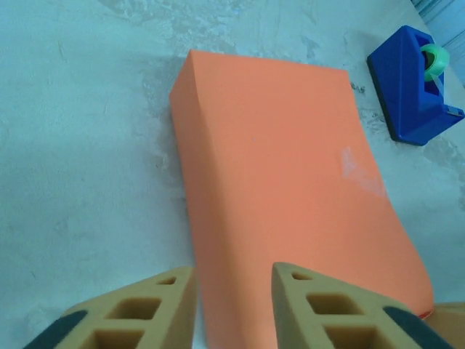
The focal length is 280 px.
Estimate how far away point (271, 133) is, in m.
0.201
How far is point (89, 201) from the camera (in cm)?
20.5
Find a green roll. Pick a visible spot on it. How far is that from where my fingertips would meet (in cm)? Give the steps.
Where the fingertips would meet: pixel (231, 276), depth ≈ 9.4 cm
Green roll: pixel (437, 56), depth ≈ 36.4 cm
Ahead = object depth - fingertip depth = 36.4 - 9.4 = 27.0 cm
Right of the fingertips ≈ 26.9 cm
Down from the fingertips ≈ -18.5 cm
Straight-line distance = √(ahead² + right² + down²) = √(27.0² + 26.9² + (-18.5)²) = 42.4 cm
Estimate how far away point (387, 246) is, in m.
0.201
